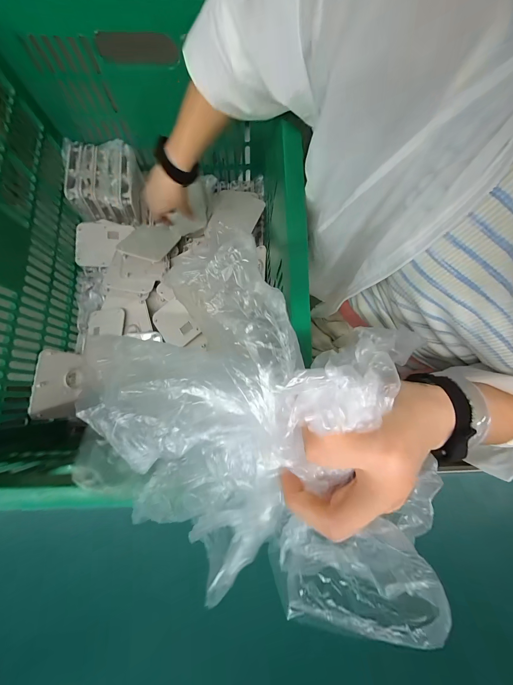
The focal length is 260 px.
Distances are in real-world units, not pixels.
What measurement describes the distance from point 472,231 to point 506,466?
0.806 feet

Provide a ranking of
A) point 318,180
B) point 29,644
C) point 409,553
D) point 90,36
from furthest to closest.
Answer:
point 29,644, point 90,36, point 318,180, point 409,553

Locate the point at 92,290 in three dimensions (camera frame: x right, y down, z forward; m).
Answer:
(-0.374, -0.119, 0.598)

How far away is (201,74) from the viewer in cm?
28.3

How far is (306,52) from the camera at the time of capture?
22.5cm

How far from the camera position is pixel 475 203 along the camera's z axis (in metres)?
0.170

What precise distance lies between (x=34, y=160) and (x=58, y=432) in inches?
19.99

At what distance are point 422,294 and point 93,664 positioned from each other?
828 mm

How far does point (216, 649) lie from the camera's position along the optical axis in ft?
1.431

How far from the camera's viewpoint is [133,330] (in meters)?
0.548

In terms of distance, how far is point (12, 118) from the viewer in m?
0.443

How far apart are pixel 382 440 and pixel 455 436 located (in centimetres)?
9.6

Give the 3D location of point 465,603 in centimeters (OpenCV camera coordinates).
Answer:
(33.5, 41.9, 42.0)

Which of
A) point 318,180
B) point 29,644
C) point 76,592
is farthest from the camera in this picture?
point 76,592

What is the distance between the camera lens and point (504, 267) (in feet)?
0.600

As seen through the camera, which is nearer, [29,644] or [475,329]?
[475,329]

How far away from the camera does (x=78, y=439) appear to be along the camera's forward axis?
0.503 meters

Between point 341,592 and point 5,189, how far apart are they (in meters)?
0.655

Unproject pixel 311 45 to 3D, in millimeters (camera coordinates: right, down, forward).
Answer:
(45, -242, 213)

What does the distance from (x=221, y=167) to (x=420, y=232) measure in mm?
590

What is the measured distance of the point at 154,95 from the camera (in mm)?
491

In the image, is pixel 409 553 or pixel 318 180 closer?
pixel 409 553

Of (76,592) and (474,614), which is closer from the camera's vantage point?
(474,614)
